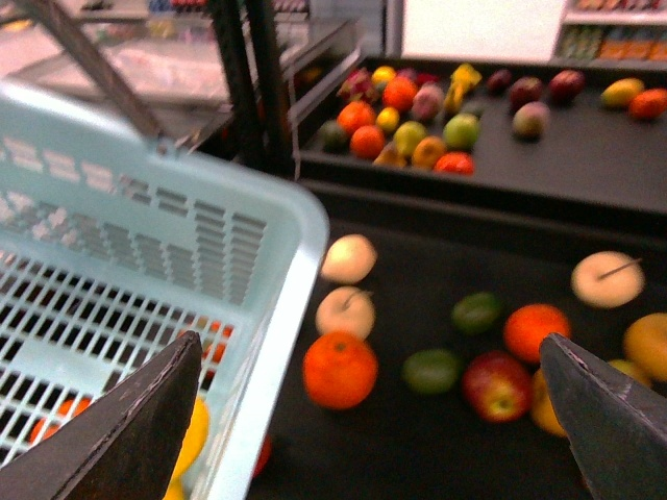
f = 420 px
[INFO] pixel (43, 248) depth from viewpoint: 16.4 inches
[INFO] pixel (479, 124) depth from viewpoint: 44.4 inches
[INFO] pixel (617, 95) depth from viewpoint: 44.3 inches
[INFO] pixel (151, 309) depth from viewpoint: 16.6 inches
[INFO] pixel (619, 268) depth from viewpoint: 24.2 inches
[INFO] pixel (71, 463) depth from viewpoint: 2.4 inches
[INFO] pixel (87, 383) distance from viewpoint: 14.7 inches
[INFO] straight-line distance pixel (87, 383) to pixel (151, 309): 3.4 inches
